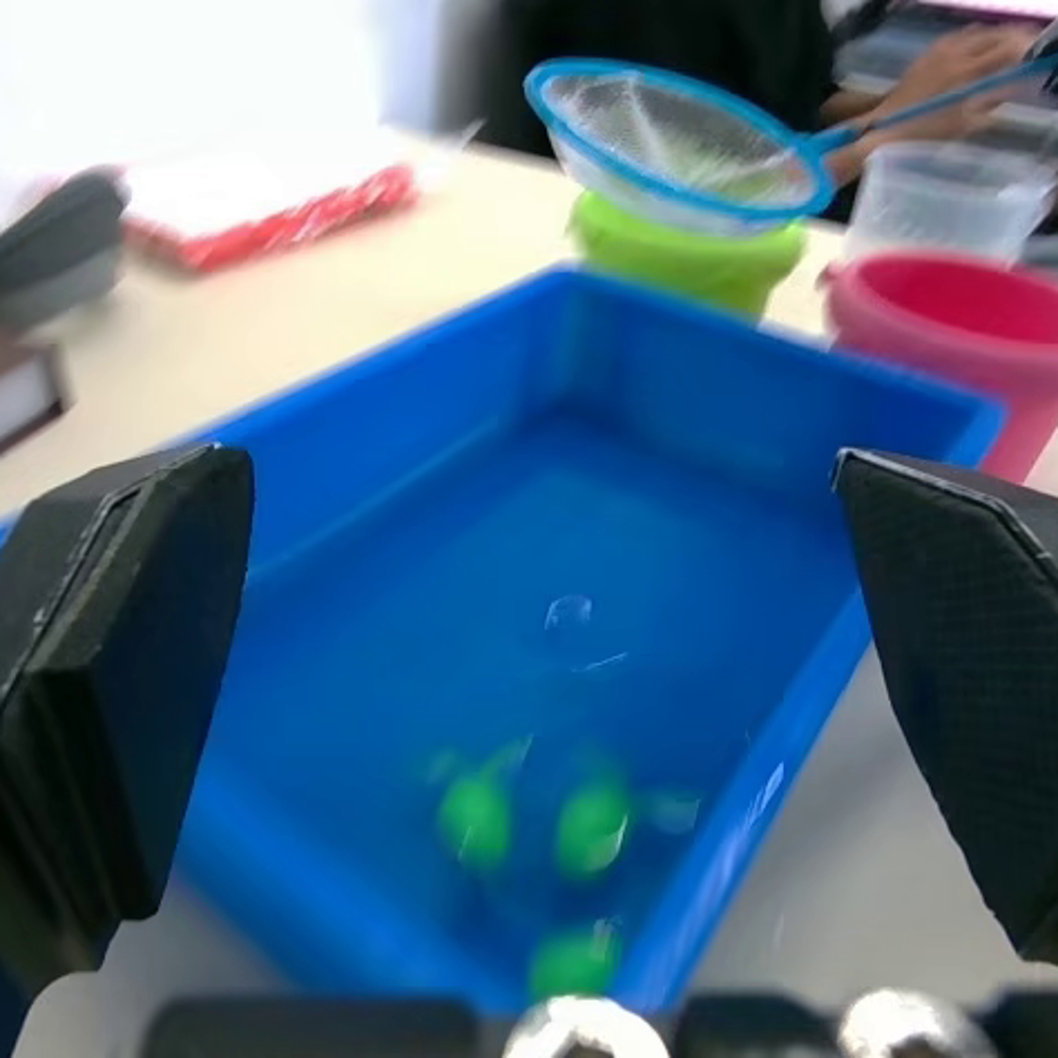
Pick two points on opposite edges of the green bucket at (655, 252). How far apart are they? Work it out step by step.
Actual size ≈ 9.3 cm
Edge pixels: (576, 241), (791, 271)
Apparent size = sqrt((791 - 576)^2 + (271 - 241)^2) = 217 px
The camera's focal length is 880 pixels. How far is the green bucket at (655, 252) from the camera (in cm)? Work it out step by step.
Distance from the camera = focal length * actual size / apparent size = 880 * 9.3 / 217 = 37.7 cm
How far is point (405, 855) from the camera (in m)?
0.21
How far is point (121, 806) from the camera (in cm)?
6.3
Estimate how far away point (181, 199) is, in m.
0.62
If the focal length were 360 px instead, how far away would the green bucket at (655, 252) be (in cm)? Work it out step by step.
Distance from the camera = focal length * actual size / apparent size = 360 * 9.3 / 217 = 15.4 cm
